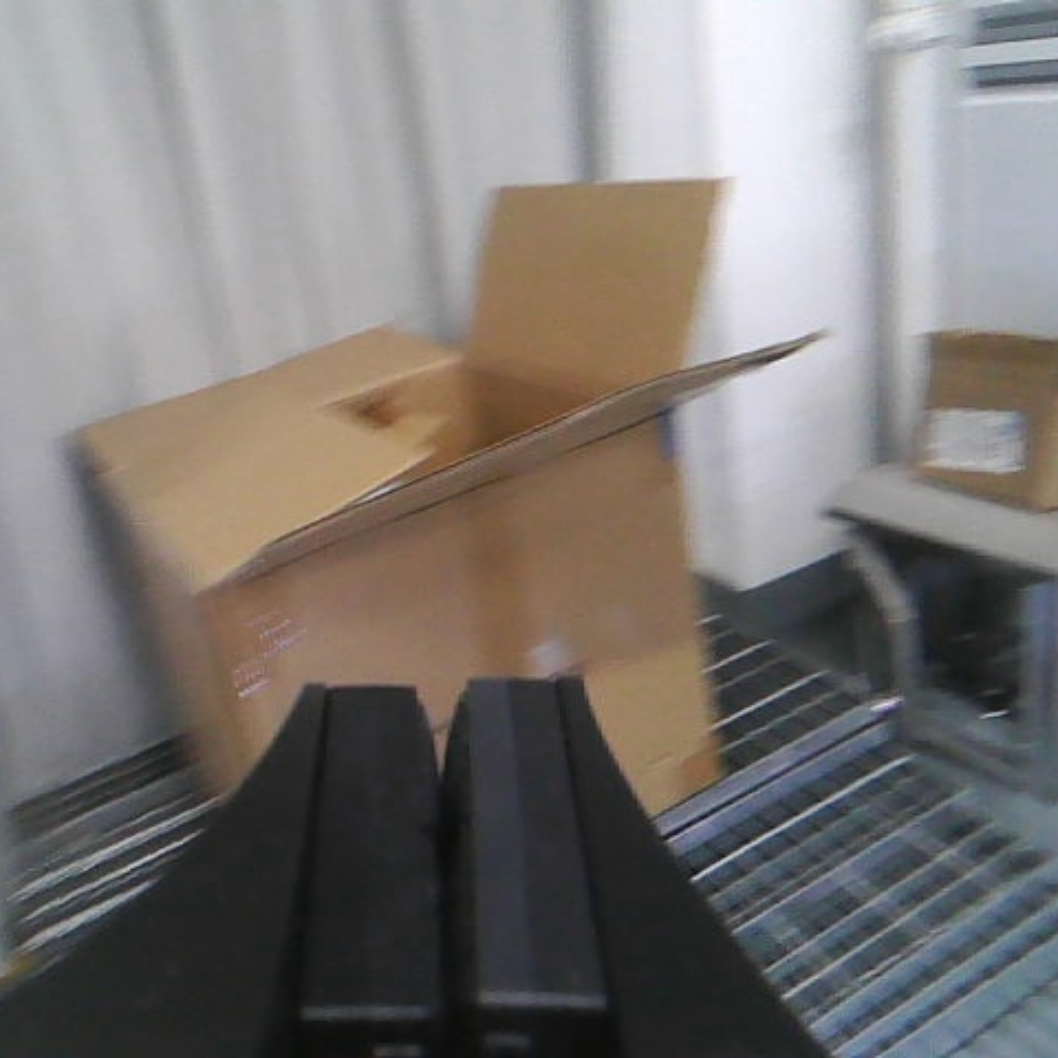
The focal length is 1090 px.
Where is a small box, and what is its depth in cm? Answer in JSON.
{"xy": [1017, 419], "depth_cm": 132.3}
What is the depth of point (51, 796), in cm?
149.1
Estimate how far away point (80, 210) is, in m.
1.337
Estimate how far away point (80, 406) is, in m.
1.404
